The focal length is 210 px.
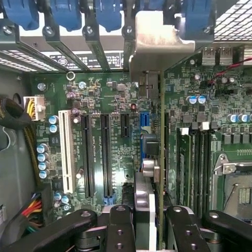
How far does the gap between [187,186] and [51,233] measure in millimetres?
177

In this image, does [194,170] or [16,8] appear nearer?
[16,8]

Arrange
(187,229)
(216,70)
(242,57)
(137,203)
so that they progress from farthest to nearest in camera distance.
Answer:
(216,70) → (242,57) → (137,203) → (187,229)

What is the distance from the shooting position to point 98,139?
0.222 meters

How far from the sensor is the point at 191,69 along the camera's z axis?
216mm

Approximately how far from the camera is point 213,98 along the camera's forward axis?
21.9cm

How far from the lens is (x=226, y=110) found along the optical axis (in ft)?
0.726

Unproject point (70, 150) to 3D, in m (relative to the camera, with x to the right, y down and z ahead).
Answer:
(-0.056, 0.024, 0.213)

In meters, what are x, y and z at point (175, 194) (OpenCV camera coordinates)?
(0.056, 0.076, 0.228)

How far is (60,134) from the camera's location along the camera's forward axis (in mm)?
209

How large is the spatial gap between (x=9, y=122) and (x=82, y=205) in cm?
12.2

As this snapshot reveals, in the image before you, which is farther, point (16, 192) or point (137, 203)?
point (16, 192)

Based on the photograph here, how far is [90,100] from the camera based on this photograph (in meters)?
0.218

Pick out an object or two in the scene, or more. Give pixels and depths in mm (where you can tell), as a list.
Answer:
- silver end bracket [155, 47]
- CPU socket [244, 191]: 231 mm
- gpu [162, 131]
- motherboard [118, 94]: 218 mm

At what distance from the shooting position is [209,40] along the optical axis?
0.108 metres

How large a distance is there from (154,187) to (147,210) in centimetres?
2.1

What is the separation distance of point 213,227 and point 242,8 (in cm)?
11.8

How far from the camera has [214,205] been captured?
0.762 feet
